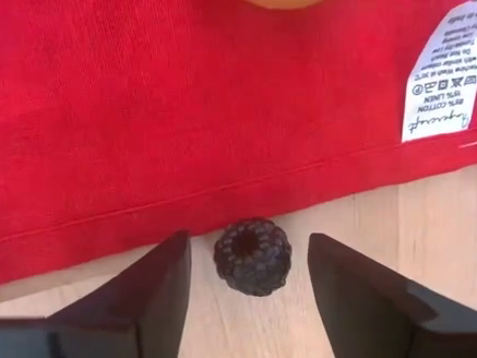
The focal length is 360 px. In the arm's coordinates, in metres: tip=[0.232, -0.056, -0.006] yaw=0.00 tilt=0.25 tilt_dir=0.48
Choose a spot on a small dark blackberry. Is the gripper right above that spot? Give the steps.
Small dark blackberry: pixel (252, 247)
Going straight down, the gripper lands at: (251, 256)
Offset right in the image ≈ -0.002 m
Offset up in the image ≈ 0.006 m
Image right, in the arm's axes = (cos(yaw), sin(yaw)) = (cos(0.00), sin(0.00)) = (1.000, 0.000)
Image up, in the arm's axes = (-sin(yaw), cos(yaw)) = (0.000, 1.000)
Move = offset right · image right + offset up · image up = -0.002 · (1.000, 0.000) + 0.006 · (0.000, 1.000) = (-0.002, 0.006) m
New position = tip + move = (0.232, -0.056) + (-0.002, 0.006) = (0.230, -0.050) m
Distance to move = √((-0.002)² + 0.006²) = 0.006 m
Lined up (within 0.02 m)? 0.006 < 0.02, so yes
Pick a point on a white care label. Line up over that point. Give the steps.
White care label: pixel (443, 80)
Going straight down, the gripper lands at: (251, 256)
Offset right in the image ≈ 0.061 m
Offset up in the image ≈ 0.053 m
Image right, in the arm's axes = (cos(yaw), sin(yaw)) = (cos(0.00), sin(0.00)) = (1.000, 0.000)
Image up, in the arm's axes = (-sin(yaw), cos(yaw)) = (0.000, 1.000)
Move = offset right · image right + offset up · image up = 0.061 · (1.000, 0.000) + 0.053 · (0.000, 1.000) = (0.061, 0.053) m
New position = tip + move = (0.232, -0.056) + (0.061, 0.053) = (0.293, -0.003) m
Distance to move = √(0.061² + 0.053²) = 0.081 m
Lined up before the move (within 0.02 m)? 0.081 ≥ 0.02, so no
